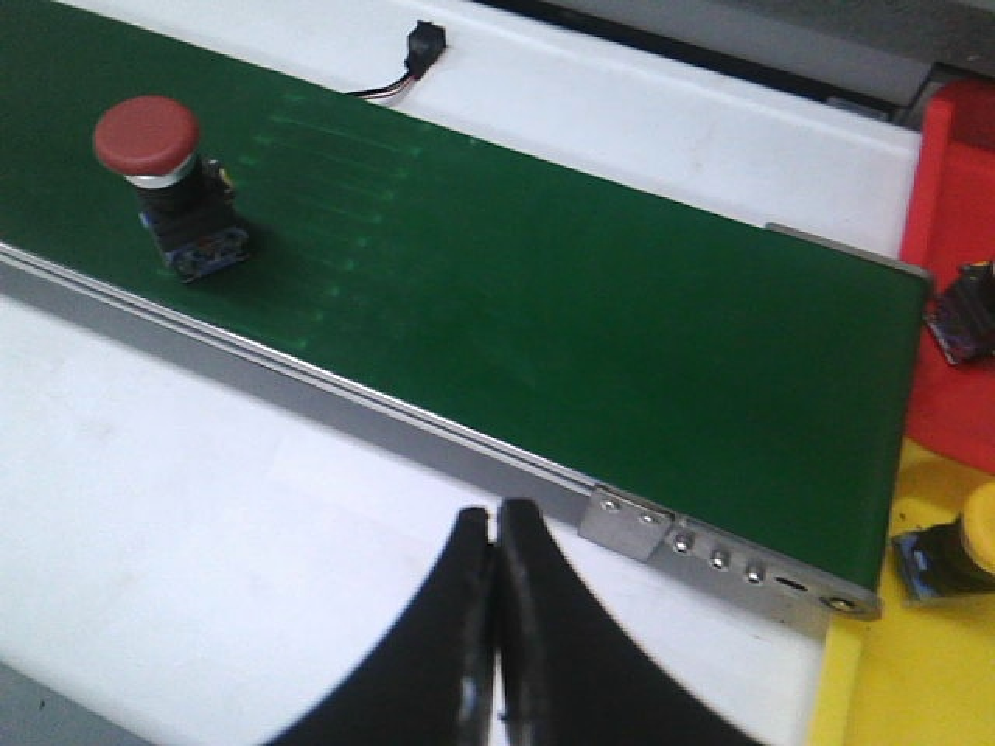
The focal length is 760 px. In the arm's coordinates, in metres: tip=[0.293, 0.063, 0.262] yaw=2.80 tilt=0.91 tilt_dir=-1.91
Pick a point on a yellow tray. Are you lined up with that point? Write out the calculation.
Yellow tray: pixel (918, 670)
Spot straight below the gripper: (513, 736)
Offset right in the picture ≈ 0.174 m
Offset up in the picture ≈ 0.024 m
Picture right, in the arm's axes = (cos(yaw), sin(yaw)) = (cos(2.80), sin(2.80)) = (-0.942, 0.335)
Picture up, in the arm's axes = (-sin(yaw), cos(yaw)) = (-0.335, -0.942)
Move = offset right · picture right + offset up · picture up = 0.174 · (-0.942, 0.335) + 0.024 · (-0.335, -0.942) = (-0.172, 0.036) m
Target = tip + move = (0.293, 0.063) + (-0.172, 0.036) = (0.121, 0.099) m
Distance to move = √((-0.172)² + 0.036²) = 0.176 m
Lined up (within 0.02 m)? 0.176 ≥ 0.02, so no
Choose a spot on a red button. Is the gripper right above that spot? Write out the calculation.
Red button: pixel (164, 185)
Spot straight below the gripper: (513, 736)
Offset right in the picture ≈ -0.132 m
Offset up in the picture ≈ 0.181 m
Picture right, in the arm's axes = (cos(yaw), sin(yaw)) = (cos(2.80), sin(2.80)) = (-0.942, 0.335)
Picture up, in the arm's axes = (-sin(yaw), cos(yaw)) = (-0.335, -0.942)
Move = offset right · picture right + offset up · picture up = -0.132 · (-0.942, 0.335) + 0.181 · (-0.335, -0.942) = (0.064, -0.215) m
Target = tip + move = (0.293, 0.063) + (0.064, -0.215) = (0.357, -0.152) m
Distance to move = √(0.064² + (-0.215)²) = 0.224 m
Lined up (within 0.02 m)? 0.224 ≥ 0.02, so no
